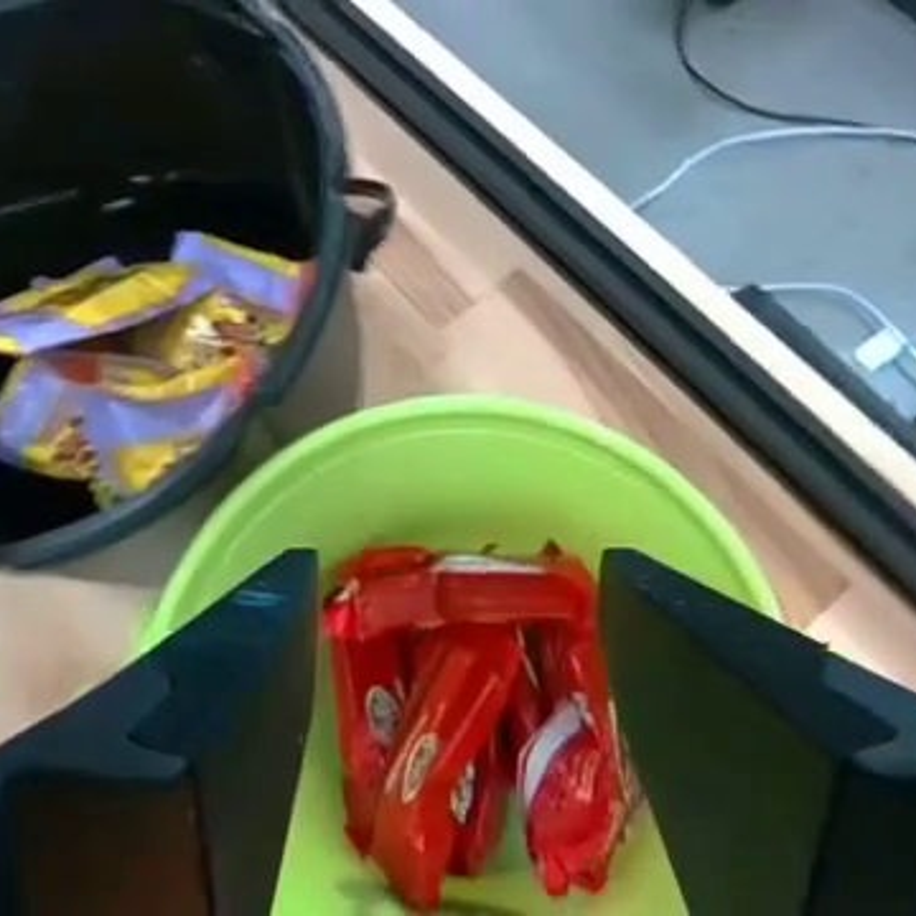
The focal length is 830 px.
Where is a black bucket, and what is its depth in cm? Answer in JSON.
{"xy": [16, 136], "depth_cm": 27.9}
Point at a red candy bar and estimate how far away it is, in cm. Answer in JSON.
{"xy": [459, 700], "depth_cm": 24.6}
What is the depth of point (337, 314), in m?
0.340
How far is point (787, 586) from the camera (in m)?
0.291
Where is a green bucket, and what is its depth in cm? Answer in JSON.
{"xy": [459, 471], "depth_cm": 22.9}
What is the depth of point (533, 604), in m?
0.242
